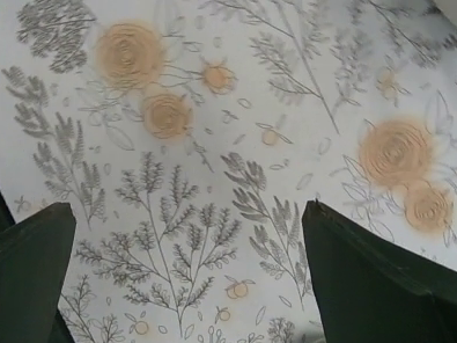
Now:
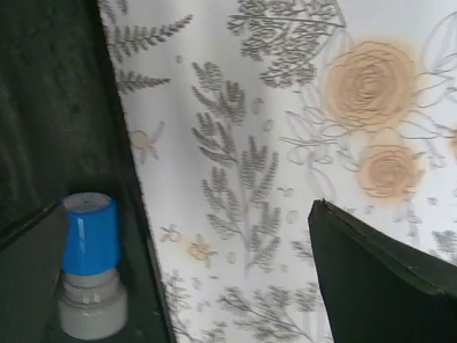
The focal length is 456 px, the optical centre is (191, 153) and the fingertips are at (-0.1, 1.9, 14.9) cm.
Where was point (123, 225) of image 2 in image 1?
out of view
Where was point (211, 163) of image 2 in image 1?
[35, 140]
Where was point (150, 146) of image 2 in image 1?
out of view
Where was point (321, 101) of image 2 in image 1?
[97, 75]
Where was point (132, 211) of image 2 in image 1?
out of view
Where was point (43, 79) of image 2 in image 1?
out of view
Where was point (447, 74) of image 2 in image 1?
[178, 34]
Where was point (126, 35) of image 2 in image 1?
out of view
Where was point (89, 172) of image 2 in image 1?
out of view
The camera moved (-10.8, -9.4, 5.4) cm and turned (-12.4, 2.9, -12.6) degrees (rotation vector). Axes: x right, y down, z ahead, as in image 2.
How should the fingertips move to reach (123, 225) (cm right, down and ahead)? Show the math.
In image 1: out of view, so can't triangulate
Estimated depth ≈ 22.6 cm
Right of the camera = (x - centre x) * depth / focal length = (123 - 191) * 22.6 / 456 = -3.4 cm
Down from the camera = (y - centre y) * depth / focal length = (225 - 153) * 22.6 / 456 = 3.6 cm
Offset = (right, down, depth) - fingertips = (-3.4, 3.6, 22.6) - (-0.1, 1.9, 14.9) = (-3.3, 1.7, 7.7) cm
Between the fingers? no
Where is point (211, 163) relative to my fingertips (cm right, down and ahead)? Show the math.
In image 1: (35, 140)
Lens distortion: small
With the camera's turn undone = (35, 140) rotated by (12.4, -2.9, 12.6) degrees = (20, 0)
Shift in x = 20 - 211 = -191 px
Pixels from centre = 20 - 191 = -171 px
Depth = (focal length * move right - pixels from centre * move ahead) / shift = (456 * (-10.8) - (-171) * 5.4) / (-191) = (-4924.8 - (-923.4)) / (-191) = -4001.4 / (-191) = 20.9 cm
Right of the camera = (x - centre x) * depth / focal length = (211 - 191) * 20.9 / 456 = 0.9 cm
Down from the camera = (y - centre y) * depth / focal length = (163 - 153) * 20.9 / 456 = 0.5 cm
Offset = (right, down, depth) - fingertips = (0.9, 0.5, 20.9) - (-0.1, 1.9, 14.9) = (1.0, -1.4, 6.0) cm
Between the fingers? no
